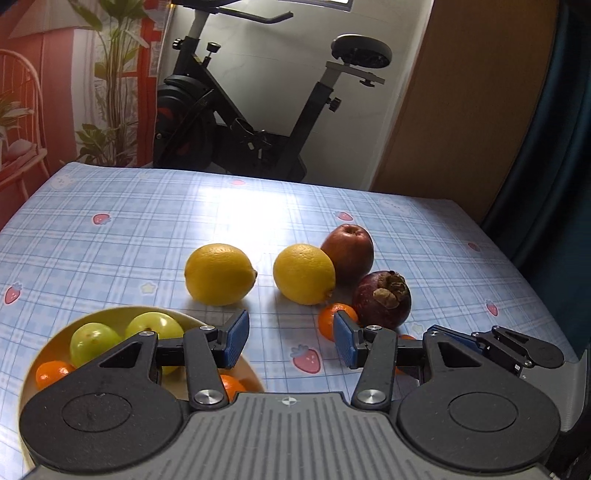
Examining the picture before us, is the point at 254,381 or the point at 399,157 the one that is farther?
the point at 399,157

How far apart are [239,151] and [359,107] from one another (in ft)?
1.642

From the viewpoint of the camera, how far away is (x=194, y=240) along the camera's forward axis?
284 millimetres

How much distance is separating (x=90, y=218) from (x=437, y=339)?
0.358 metres

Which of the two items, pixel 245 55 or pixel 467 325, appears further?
pixel 245 55

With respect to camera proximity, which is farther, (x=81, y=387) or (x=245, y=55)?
(x=245, y=55)

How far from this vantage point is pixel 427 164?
53.3cm

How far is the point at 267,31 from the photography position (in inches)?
34.62

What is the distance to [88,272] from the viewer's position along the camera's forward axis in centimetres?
21.5

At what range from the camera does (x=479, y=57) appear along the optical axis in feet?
1.196

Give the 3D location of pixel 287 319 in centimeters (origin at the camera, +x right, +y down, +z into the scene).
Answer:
(-0.6, 6.0, 23.4)

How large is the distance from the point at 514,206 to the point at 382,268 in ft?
1.470

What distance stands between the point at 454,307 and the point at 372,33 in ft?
3.571

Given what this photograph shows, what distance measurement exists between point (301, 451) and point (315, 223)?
0.321 m

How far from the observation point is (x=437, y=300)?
0.291m

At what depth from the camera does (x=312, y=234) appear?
13.31 inches

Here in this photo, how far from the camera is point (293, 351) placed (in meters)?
0.211

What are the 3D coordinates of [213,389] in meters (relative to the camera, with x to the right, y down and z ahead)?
(-0.021, 0.036, 0.063)

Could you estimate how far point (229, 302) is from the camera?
21.6cm

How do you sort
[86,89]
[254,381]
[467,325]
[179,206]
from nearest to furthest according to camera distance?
[254,381] < [467,325] < [179,206] < [86,89]

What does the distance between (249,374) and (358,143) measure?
1.071 metres

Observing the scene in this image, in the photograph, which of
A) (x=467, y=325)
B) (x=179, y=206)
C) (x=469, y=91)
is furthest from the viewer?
(x=469, y=91)

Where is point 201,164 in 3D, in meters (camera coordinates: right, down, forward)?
(-0.361, -0.334, 1.011)
